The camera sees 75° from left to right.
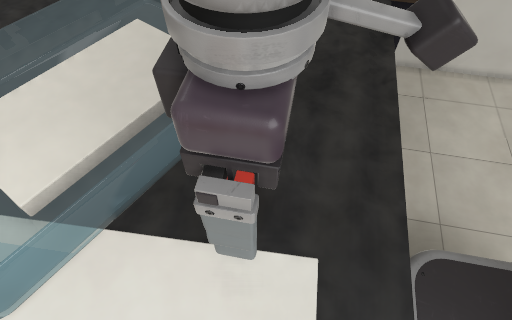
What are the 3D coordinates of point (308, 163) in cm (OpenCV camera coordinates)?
(5.3, 0.4, 33.8)

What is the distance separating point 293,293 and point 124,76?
0.291 m

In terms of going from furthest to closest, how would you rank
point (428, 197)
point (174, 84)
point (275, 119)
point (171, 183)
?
1. point (428, 197)
2. point (171, 183)
3. point (174, 84)
4. point (275, 119)

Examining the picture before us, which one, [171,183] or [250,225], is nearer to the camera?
[250,225]

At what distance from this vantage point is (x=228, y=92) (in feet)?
0.460

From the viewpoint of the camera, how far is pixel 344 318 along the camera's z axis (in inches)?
10.01

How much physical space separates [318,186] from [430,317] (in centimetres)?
58.5

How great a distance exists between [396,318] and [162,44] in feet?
1.245

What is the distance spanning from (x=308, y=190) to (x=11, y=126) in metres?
0.301

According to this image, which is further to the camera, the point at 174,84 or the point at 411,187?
the point at 411,187

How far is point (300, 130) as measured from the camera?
363 millimetres

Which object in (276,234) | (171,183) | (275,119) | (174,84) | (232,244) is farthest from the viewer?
(171,183)

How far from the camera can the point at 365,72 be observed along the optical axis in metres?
0.418

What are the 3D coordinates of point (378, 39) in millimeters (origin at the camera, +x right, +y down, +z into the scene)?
(169, -166, 458)

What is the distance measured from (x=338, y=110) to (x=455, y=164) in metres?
1.076

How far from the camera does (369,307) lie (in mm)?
259

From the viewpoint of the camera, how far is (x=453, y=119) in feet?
4.481

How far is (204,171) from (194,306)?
143 mm

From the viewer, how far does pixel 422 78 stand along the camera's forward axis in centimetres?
151.0

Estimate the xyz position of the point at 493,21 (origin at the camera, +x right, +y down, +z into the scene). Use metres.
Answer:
(0.943, -0.550, 1.319)

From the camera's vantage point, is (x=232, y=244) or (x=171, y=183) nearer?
(x=232, y=244)

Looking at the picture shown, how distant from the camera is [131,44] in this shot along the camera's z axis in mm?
410

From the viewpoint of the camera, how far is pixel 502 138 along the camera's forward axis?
4.292ft
